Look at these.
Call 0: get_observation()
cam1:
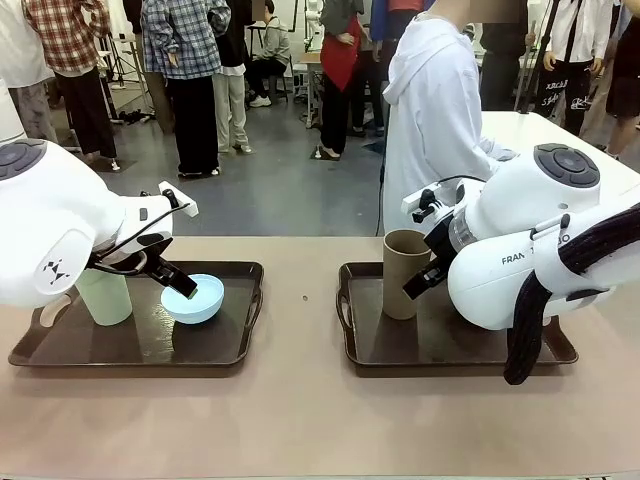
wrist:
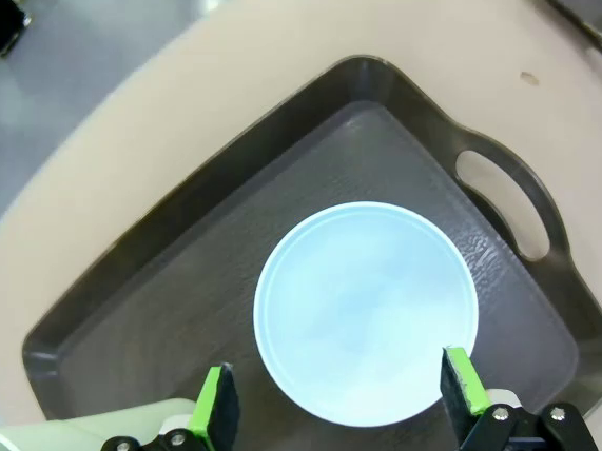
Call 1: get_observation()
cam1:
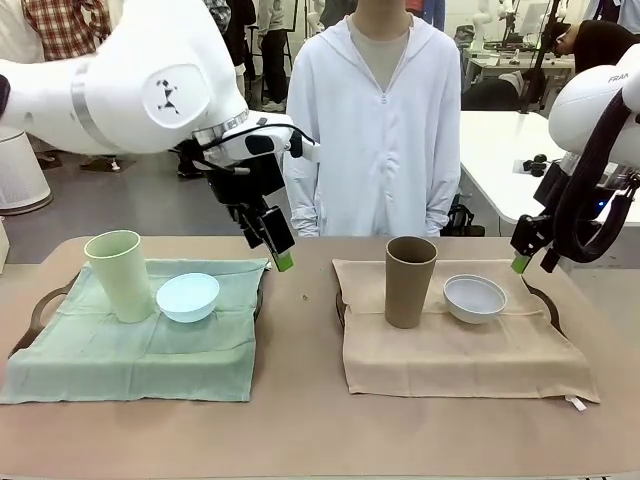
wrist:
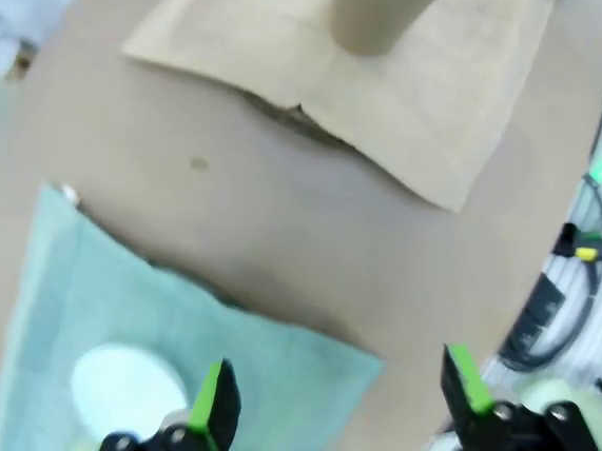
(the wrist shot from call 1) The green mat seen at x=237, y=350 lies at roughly 33.5 centimetres from the camera.
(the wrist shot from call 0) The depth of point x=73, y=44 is 163.2 centimetres.
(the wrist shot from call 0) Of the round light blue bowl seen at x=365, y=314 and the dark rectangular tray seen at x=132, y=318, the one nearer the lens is the round light blue bowl.
